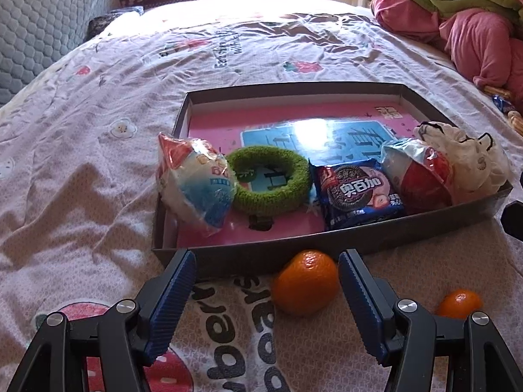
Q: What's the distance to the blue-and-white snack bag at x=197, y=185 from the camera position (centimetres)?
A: 15.3cm
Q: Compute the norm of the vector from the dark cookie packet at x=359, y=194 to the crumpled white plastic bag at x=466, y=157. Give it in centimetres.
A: 9.5cm
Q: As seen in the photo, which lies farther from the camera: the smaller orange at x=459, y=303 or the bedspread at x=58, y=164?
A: the bedspread
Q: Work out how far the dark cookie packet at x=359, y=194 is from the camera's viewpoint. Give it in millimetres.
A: 176mm
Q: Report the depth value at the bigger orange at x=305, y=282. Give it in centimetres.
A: 12.9cm
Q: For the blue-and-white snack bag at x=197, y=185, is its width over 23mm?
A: yes
